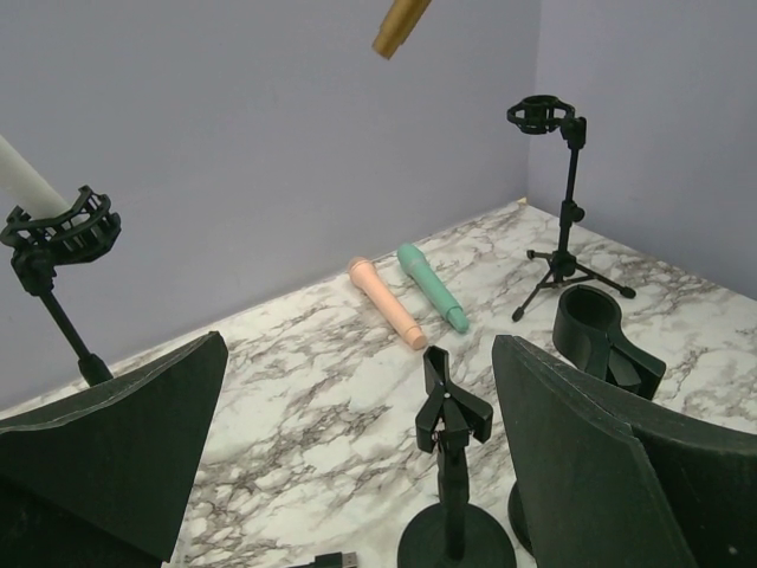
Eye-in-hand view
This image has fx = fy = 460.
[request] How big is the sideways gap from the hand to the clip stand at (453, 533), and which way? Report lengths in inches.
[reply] right by 2.7
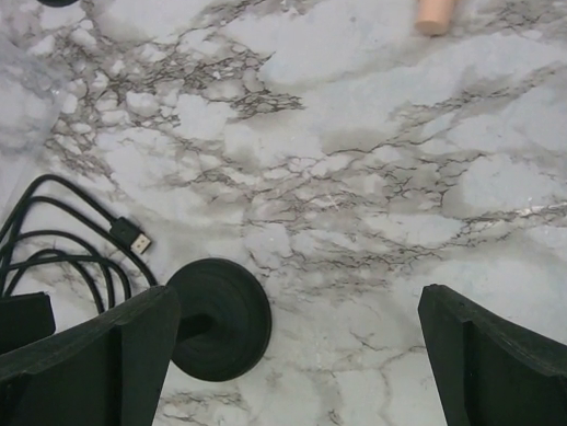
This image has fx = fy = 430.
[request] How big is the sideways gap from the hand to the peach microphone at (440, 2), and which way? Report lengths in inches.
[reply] right by 3.9
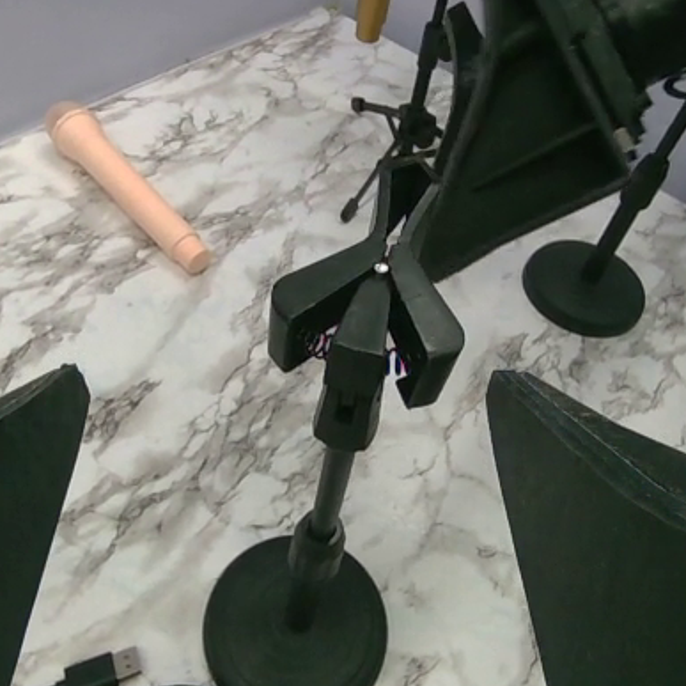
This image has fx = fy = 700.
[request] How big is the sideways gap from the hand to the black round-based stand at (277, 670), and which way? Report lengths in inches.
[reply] left by 0.7
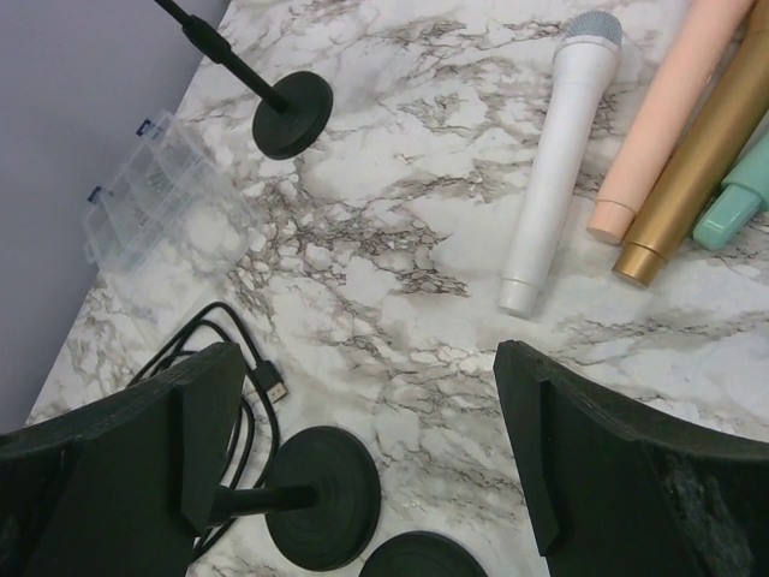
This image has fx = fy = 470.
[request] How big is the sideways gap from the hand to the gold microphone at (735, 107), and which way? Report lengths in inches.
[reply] right by 8.8
